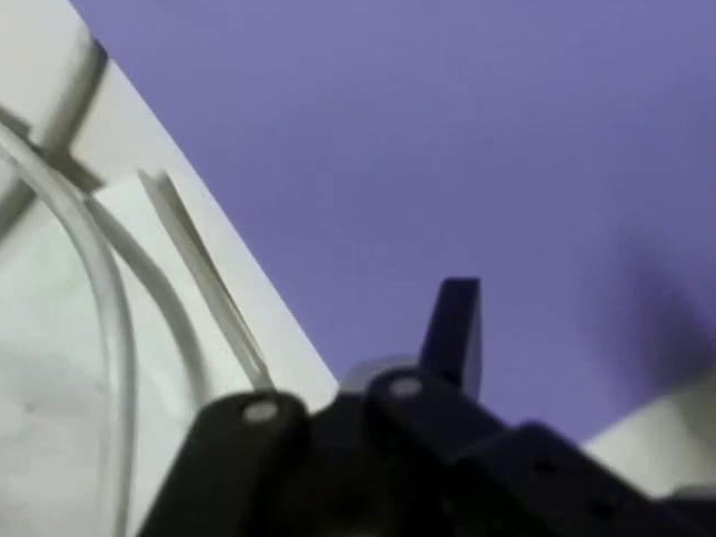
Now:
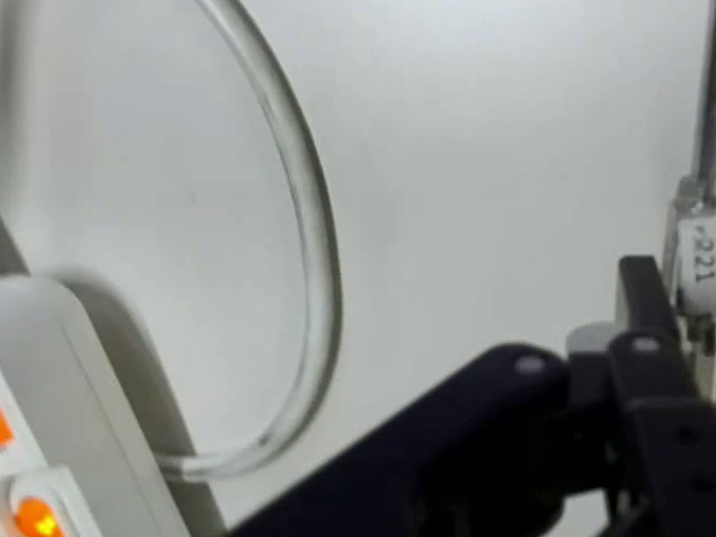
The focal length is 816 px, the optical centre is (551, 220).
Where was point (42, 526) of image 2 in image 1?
out of view
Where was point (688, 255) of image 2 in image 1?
moved
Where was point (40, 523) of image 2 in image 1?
out of view
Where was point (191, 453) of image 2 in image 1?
out of view
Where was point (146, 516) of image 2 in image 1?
out of view
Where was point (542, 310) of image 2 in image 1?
out of view
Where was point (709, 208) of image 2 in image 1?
moved
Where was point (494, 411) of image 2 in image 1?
on the gripper
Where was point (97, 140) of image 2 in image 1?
out of view
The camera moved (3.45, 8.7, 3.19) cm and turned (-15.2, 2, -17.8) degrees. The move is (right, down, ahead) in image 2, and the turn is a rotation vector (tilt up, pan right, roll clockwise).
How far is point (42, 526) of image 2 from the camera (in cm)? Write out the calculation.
In image 1: out of view, so can't triangulate
Depth by eye ≈ 26.1 cm
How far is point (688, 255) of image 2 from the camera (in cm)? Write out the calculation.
In image 1: it moved, so can't triangulate
Depth by eye ≈ 16.3 cm
